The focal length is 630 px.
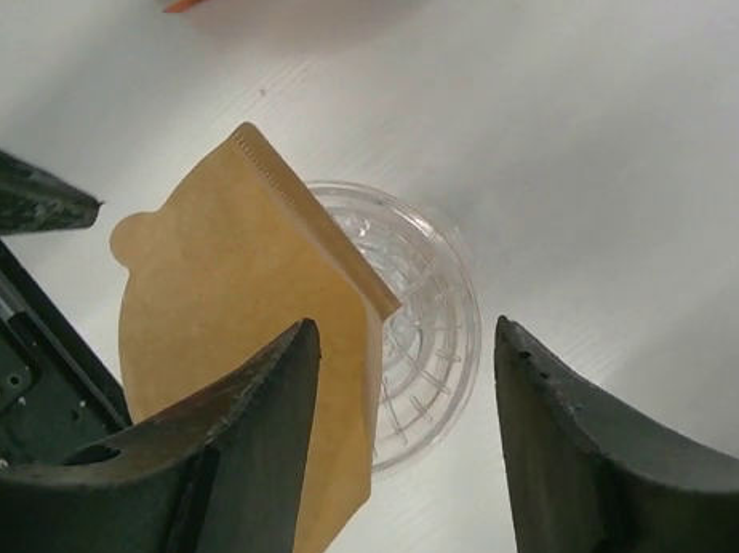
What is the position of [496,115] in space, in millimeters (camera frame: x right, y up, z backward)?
(83, 104, -397)

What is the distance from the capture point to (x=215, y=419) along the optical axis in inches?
3.49

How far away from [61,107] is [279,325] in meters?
0.36

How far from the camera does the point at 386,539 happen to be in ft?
1.47

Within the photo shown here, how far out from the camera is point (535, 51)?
1.272 ft

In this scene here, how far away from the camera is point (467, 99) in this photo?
15.73 inches

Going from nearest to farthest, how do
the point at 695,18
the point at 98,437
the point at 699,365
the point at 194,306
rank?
the point at 194,306
the point at 695,18
the point at 699,365
the point at 98,437

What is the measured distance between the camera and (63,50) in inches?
17.68

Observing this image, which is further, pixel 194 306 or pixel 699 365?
pixel 699 365

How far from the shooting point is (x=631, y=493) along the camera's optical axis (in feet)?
0.19

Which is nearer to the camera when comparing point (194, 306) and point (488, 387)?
point (194, 306)

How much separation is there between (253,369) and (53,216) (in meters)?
0.06

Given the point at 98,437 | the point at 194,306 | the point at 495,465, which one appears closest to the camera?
the point at 194,306

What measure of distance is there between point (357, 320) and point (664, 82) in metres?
0.31

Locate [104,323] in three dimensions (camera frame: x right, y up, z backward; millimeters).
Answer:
(-189, -33, -467)

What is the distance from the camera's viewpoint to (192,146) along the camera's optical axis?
43.9 cm

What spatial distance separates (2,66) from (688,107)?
18.58 inches

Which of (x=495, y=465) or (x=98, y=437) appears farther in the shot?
(x=98, y=437)

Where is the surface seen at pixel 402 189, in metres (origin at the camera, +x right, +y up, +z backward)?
(0.022, 0.058, -0.415)

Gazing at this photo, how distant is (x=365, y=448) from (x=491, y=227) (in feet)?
0.83

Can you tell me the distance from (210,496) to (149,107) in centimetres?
41.9

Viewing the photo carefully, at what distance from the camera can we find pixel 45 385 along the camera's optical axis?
0.48 meters

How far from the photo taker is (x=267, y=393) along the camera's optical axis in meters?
0.10
